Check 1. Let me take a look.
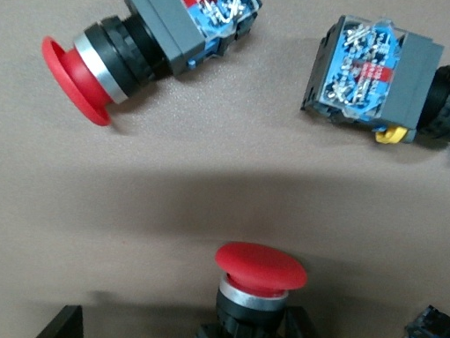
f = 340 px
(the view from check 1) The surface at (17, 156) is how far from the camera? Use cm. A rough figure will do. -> Around 15 centimetres.
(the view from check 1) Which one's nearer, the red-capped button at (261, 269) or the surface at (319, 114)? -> The red-capped button at (261, 269).
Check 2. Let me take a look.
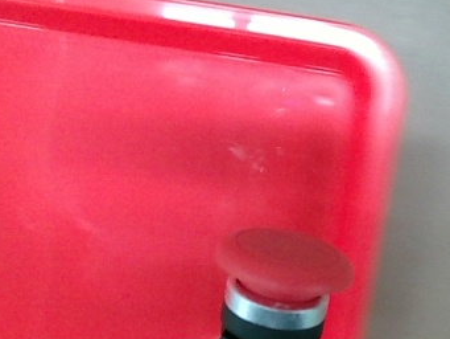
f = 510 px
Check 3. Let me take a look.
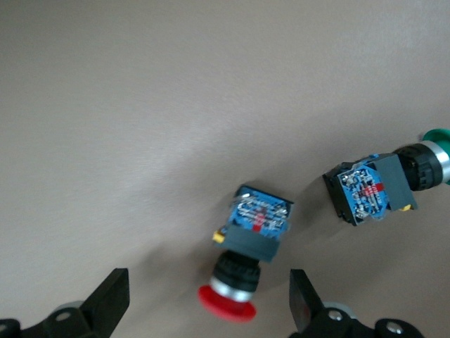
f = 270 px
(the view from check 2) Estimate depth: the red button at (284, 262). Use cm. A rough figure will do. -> Around 14 centimetres.
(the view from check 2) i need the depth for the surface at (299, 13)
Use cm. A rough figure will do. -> Around 28 centimetres.
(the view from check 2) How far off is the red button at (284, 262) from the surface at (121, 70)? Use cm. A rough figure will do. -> Around 19 centimetres.
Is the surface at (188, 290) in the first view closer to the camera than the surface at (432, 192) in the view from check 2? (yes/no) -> Yes.
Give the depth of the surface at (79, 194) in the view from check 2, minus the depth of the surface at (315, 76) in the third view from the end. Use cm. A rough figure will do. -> 17 centimetres.
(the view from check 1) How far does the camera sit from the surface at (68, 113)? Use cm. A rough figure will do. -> Around 15 centimetres.
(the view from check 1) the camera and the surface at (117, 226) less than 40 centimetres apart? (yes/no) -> Yes.
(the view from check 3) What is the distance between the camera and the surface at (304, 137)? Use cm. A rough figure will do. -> Around 19 centimetres.
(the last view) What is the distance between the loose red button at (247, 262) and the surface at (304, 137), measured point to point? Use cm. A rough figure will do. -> Around 9 centimetres.
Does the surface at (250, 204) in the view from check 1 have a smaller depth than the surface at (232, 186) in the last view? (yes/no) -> Yes.
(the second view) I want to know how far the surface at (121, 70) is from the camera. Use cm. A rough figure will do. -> Around 30 centimetres.
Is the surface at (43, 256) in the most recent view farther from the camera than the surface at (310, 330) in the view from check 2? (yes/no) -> Yes.
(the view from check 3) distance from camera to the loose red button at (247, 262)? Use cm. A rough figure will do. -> Around 16 centimetres.
